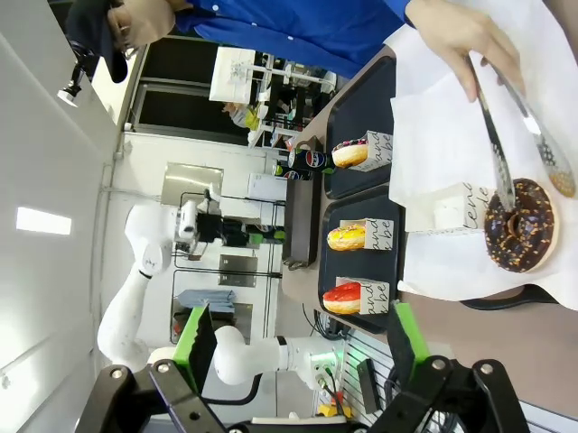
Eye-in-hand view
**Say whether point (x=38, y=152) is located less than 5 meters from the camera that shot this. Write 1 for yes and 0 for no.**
1

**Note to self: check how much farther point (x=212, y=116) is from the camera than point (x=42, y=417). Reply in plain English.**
Something like 2.00 meters.

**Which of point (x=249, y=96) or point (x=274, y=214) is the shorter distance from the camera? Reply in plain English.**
The nearer one is point (x=249, y=96).

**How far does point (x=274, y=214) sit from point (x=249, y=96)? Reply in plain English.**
Roughly 1.70 meters.

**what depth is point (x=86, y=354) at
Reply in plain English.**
It's roughly 2.99 meters from the lens.

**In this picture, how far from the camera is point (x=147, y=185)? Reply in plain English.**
The camera is 3.72 meters from point (x=147, y=185).

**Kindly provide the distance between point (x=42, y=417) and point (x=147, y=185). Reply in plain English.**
About 2.88 meters, straight-line.

